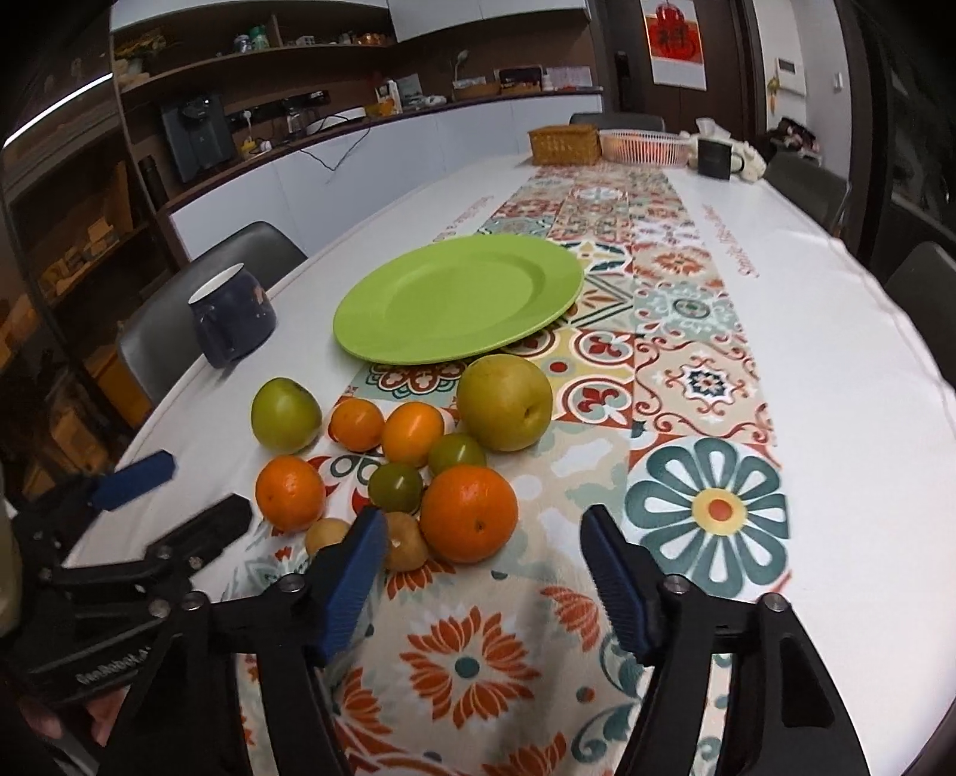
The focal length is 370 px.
1. Which is it for the dark blue mug to reach the yellow-green pear: farther from the camera, or closer to it?
closer
2. Based on the photo, is the yellow-green pear too wide to grip with fingers that open to 3 cm? True or false?
True.
3. Compared with the yellow-green pear, is the dark blue mug on the right or the left in the picture?
left
